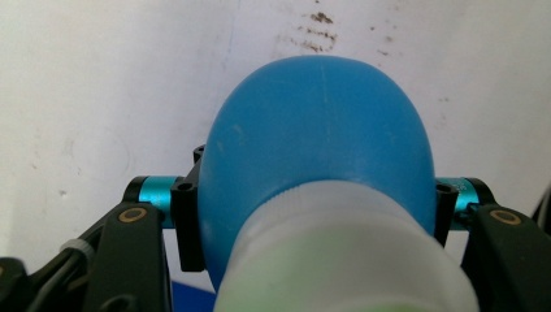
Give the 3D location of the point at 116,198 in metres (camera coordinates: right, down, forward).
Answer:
(-0.145, 0.038, 0.255)

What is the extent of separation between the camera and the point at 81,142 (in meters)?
0.242

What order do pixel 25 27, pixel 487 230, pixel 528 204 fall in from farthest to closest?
pixel 528 204
pixel 25 27
pixel 487 230

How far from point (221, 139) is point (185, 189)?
0.026 m

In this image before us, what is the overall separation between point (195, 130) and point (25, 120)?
14.5 centimetres

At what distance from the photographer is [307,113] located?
86 millimetres

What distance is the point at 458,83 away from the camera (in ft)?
0.748

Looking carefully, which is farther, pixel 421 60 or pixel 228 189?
pixel 421 60

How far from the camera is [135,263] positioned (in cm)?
6.6

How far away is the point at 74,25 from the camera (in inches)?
8.58

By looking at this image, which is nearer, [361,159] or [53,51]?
[361,159]

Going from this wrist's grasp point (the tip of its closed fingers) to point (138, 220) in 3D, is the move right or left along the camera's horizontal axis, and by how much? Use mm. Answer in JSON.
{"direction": "left", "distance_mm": 50}

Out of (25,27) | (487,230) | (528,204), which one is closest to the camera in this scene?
(487,230)

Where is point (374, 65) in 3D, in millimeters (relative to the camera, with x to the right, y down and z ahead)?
(79, -72, 225)

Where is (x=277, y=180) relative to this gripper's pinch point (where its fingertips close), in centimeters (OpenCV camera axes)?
(-0.9, -0.1, -3.3)

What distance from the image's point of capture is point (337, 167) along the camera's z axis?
0.081 metres

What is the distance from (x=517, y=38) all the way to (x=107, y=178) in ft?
1.181

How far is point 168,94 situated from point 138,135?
4.5 cm

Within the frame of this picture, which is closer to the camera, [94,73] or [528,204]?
[94,73]

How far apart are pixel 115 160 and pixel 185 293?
140mm

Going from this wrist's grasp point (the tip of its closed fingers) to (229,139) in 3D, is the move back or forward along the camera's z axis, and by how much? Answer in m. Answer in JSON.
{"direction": "back", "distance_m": 0.024}

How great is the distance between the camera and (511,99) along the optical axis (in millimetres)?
231

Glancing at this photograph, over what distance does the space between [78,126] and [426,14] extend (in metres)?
0.298

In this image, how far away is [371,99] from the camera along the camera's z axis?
0.297ft

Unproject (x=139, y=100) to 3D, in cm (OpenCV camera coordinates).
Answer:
(-11.3, -4.6, 23.2)

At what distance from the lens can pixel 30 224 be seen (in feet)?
0.861

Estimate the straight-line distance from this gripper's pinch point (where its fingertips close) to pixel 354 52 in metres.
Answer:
0.150
